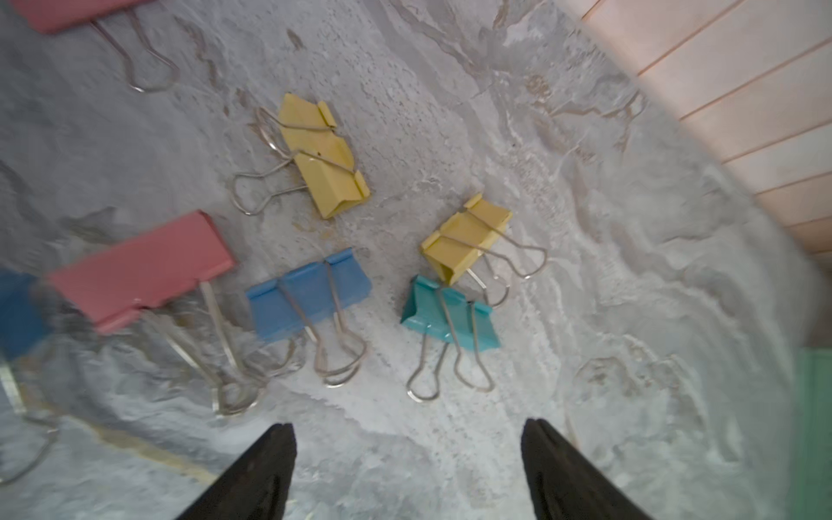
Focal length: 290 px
Input: Answer right or left: which side of the yellow clip at (x=322, y=154) is the gripper on in the image?
Output: right
Input: Looking at this image, is the blue binder clip at (x=307, y=295) to the left of the gripper? Return a boolean.
Output: true
Input: To get the yellow clip at (x=322, y=154) onto the blue binder clip at (x=307, y=295), is the required image direction down or up?
Output: down
